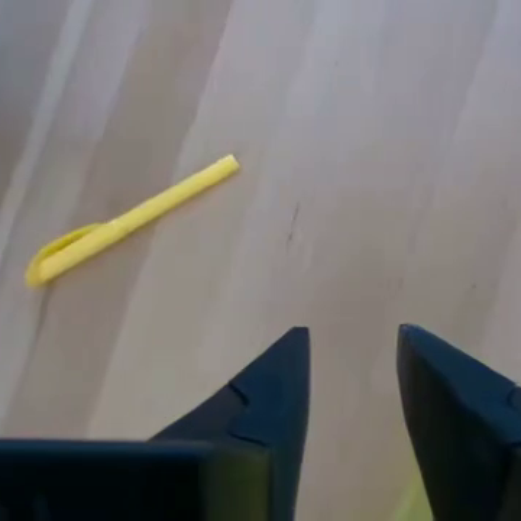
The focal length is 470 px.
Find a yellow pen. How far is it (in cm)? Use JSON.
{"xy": [130, 219], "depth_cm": 26.2}
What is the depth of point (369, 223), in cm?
25.6
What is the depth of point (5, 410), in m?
0.276
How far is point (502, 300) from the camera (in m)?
0.249
